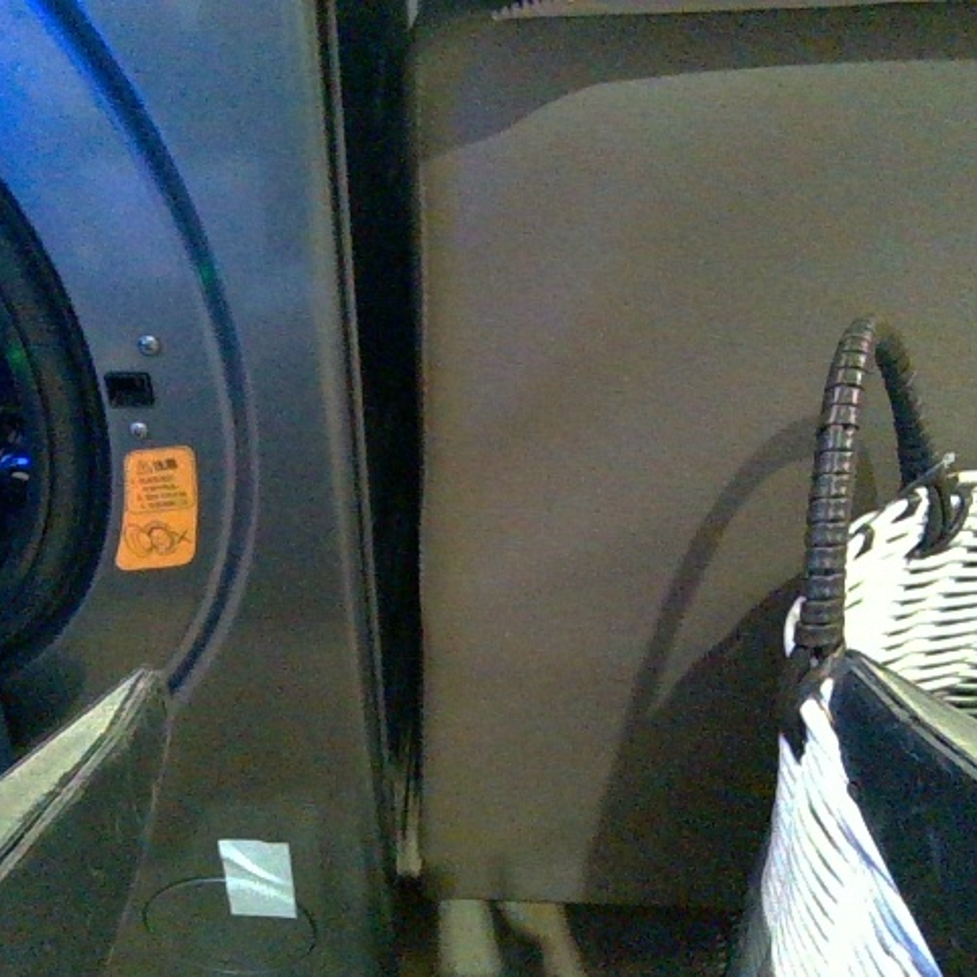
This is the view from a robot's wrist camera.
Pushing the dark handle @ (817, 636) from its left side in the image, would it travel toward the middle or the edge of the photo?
The edge
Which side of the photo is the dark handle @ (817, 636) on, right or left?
Right
